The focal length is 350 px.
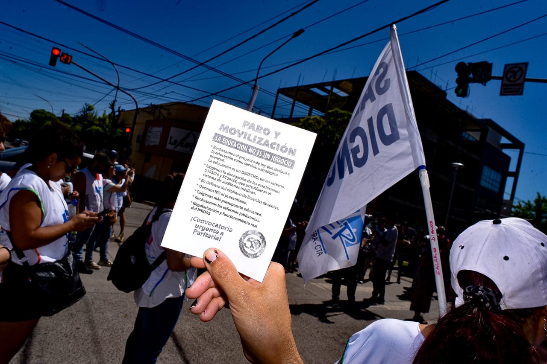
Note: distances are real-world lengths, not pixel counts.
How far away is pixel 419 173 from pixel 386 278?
425 inches

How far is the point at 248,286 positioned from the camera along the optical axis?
0.95 m

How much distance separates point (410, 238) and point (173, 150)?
2188cm

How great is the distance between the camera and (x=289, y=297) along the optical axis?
256 inches

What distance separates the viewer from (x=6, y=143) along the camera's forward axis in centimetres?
5166

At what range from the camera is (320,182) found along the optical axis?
25641 millimetres

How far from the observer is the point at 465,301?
97 centimetres

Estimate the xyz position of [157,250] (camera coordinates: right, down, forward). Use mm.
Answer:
(-849, 499, 2529)

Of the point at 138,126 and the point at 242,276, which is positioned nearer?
the point at 242,276

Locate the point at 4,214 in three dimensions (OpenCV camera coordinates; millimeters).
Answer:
(-1593, 195, 2051)

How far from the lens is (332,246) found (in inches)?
99.7

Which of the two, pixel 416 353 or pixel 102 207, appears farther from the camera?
pixel 102 207

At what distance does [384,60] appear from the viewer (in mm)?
2559

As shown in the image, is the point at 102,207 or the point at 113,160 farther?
the point at 113,160

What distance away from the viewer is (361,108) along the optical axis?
253cm

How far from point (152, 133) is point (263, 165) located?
107 ft

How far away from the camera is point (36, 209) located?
204 centimetres

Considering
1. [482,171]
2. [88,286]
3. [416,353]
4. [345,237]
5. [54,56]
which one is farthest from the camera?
[482,171]

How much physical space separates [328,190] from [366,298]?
6.58 m

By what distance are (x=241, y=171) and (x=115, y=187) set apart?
569 cm

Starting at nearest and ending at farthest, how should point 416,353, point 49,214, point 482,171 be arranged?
1. point 416,353
2. point 49,214
3. point 482,171

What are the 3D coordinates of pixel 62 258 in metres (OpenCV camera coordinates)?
(-1.35, 0.49, 2.22)

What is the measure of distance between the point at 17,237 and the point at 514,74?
8.26m
